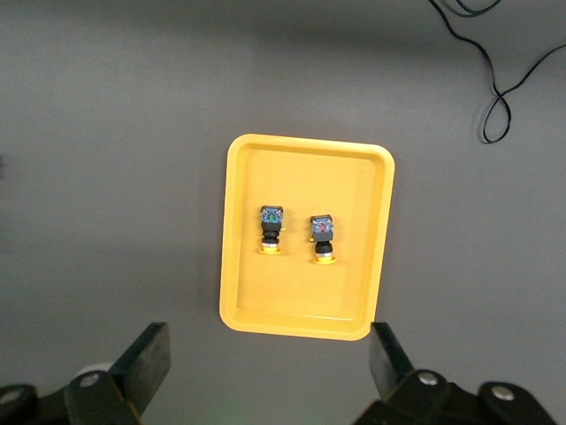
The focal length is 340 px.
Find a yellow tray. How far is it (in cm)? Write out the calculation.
Position in the image: (284, 294)
Edges: (295, 335), (313, 140)
Span in the image = √((313 - 295)² + (335 - 140)²) = 196 px
Real span ≈ 33.1 cm
Distance from the camera = focal length · real span / span in the image = 340 · 33.1 / 196 = 57.4 cm
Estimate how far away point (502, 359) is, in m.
0.619
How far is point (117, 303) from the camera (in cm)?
62.1
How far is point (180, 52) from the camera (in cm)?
54.9
